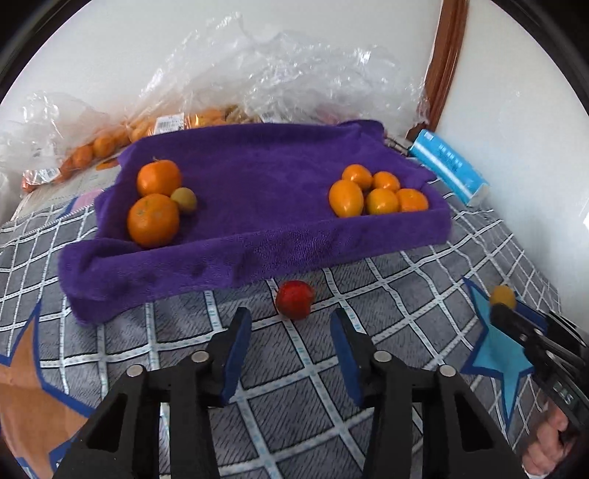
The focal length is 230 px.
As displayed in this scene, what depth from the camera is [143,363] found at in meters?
0.099

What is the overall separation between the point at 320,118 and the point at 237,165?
0.188 meters

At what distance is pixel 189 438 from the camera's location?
0.040 meters

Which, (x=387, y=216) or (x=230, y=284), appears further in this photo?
(x=387, y=216)

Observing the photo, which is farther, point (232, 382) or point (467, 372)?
point (467, 372)

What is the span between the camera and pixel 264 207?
19.7 centimetres

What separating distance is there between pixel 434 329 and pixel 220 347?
0.502 feet

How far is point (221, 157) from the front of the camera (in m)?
0.246

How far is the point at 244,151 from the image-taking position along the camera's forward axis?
10.31 inches

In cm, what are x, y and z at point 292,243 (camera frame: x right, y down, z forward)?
(0.1, -0.8, 14.0)

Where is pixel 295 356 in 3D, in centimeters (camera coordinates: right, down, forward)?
(0.3, 5.8, 12.1)

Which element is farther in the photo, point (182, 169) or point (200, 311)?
point (182, 169)

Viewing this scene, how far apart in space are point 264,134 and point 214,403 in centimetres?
29.7

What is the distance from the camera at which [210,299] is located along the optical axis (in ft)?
0.444

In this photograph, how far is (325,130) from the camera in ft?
0.974

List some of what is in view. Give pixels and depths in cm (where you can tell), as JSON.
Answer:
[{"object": "small greenish fruit", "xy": [183, 200], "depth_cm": 16.5}, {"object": "purple towel tray", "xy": [257, 254], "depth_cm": 13.2}, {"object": "blue tissue pack", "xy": [447, 165], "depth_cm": 29.9}, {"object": "small red fruit", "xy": [294, 303], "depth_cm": 12.7}, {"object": "yellow-brown fruit", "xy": [503, 296]}]

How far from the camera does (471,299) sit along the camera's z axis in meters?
0.168

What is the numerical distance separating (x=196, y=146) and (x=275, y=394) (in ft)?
0.877
